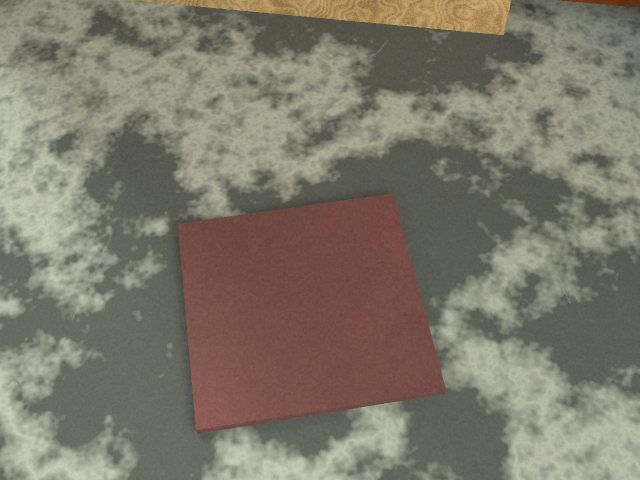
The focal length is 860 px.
<question>Please report the distance between the lens and the tile @ (303,313). (Unit: meters) Return JSON.</question>
<answer>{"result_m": 0.271}</answer>
<question>Please report the distance between the lens and the spot at pixel (356,218). (Unit: meters) Return JSON.</question>
<answer>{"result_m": 0.291}</answer>
<question>Please report the distance between the lens and the spot at pixel (387,411). (Unit: meters) Return JSON.</question>
<answer>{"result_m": 0.255}</answer>
<question>Please report the distance between the lens and the spot at pixel (475,472). (Unit: meters) Return JSON.</question>
<answer>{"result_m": 0.244}</answer>
<question>Please report the distance between the lens and the spot at pixel (356,234). (Unit: meters) Return JSON.</question>
<answer>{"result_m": 0.287}</answer>
<question>Please report the distance between the lens and the spot at pixel (635,81). (Unit: meters) Return JSON.</question>
<answer>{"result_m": 0.329}</answer>
<question>Depth to the spot at pixel (186,290), please. (Unit: meters) Return JSON.</question>
<answer>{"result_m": 0.276}</answer>
